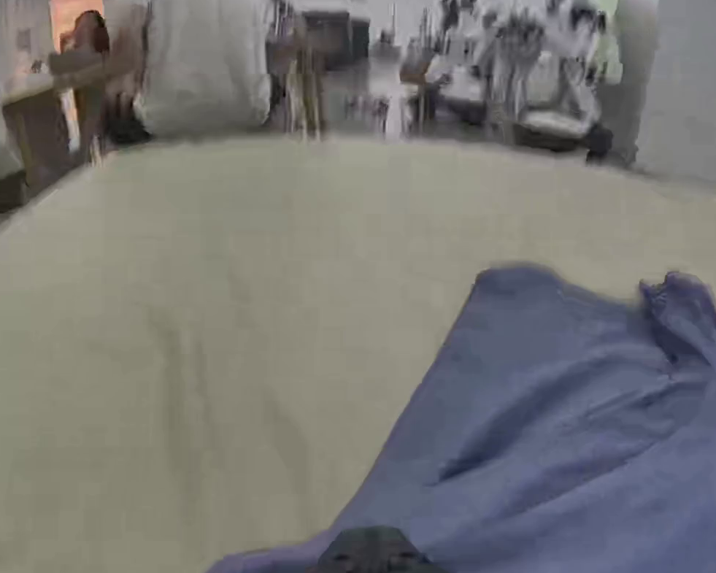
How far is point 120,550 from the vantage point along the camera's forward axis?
197mm

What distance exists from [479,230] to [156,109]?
45.90 inches

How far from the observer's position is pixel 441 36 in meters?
3.295

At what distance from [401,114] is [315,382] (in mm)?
3930

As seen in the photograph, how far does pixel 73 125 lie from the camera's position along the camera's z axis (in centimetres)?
222.2

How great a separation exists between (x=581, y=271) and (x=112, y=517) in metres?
0.562

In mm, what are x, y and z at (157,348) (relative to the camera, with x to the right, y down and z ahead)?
(-188, 53, 358)

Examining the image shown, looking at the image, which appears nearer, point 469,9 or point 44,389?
point 44,389

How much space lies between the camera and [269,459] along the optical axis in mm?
262

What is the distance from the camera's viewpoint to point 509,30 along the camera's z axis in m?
2.704

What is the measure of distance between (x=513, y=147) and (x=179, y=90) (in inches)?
104.28

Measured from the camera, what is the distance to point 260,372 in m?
0.334

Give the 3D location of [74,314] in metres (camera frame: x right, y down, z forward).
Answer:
(-0.324, 0.021, 0.406)

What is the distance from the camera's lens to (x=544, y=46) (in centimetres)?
244.5

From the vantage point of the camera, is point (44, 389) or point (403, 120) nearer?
point (44, 389)

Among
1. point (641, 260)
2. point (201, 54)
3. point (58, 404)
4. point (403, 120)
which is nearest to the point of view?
point (58, 404)

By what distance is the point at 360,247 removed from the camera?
52.0 centimetres

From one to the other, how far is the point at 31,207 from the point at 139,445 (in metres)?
0.809

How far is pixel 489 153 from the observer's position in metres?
0.968

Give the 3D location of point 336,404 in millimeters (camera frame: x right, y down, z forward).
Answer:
(-16, 89, 305)

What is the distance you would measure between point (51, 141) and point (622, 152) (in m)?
4.088

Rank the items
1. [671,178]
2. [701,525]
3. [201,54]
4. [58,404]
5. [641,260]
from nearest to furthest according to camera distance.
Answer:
1. [701,525]
2. [58,404]
3. [641,260]
4. [201,54]
5. [671,178]

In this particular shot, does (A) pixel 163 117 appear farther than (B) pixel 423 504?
Yes
